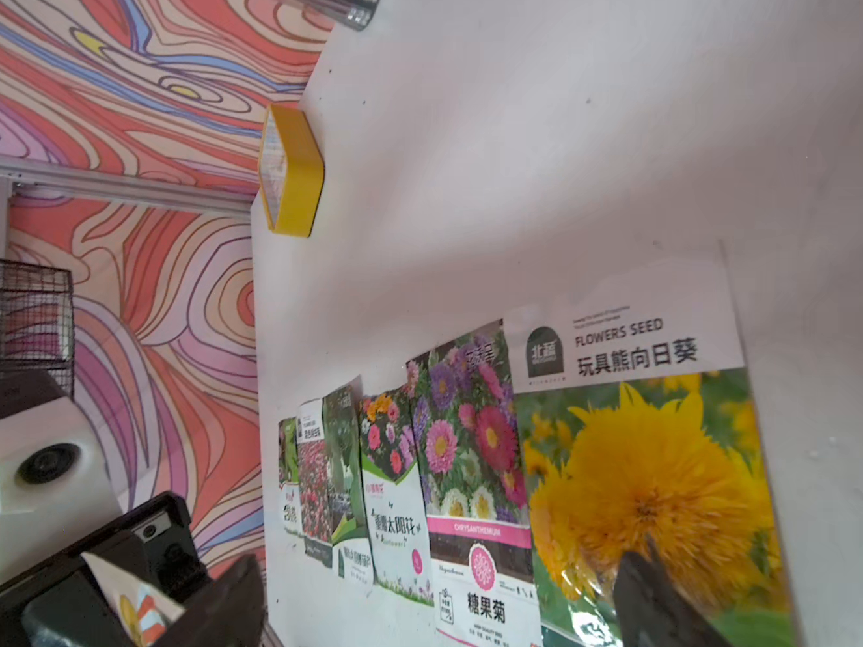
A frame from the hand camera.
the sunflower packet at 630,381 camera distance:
0.19 metres
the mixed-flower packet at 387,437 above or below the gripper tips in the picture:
Above
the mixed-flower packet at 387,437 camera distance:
0.37 metres
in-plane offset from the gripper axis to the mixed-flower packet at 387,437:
Left by 0.05 metres, down by 0.15 metres
